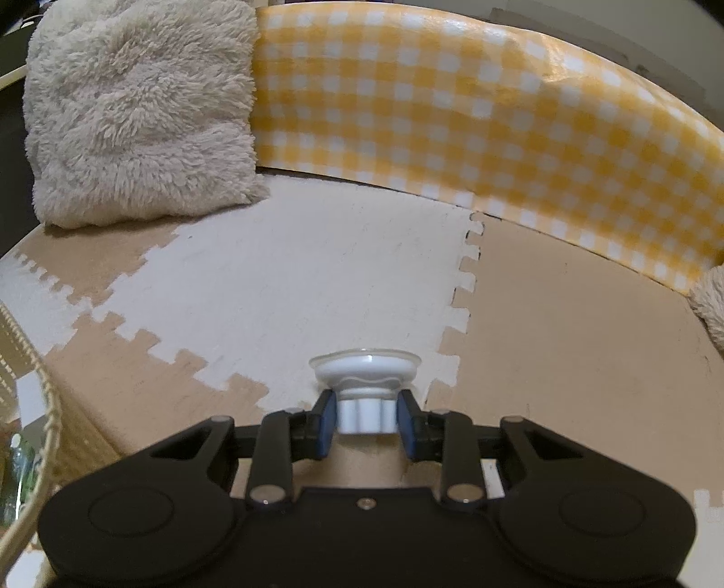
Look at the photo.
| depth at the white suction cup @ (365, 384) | 13.8cm |
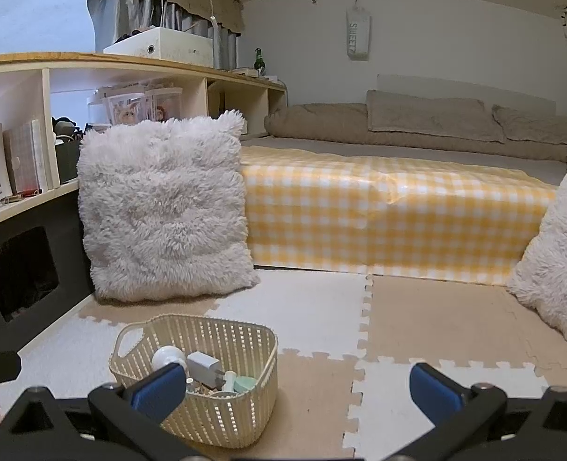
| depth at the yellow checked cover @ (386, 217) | 67.4cm |
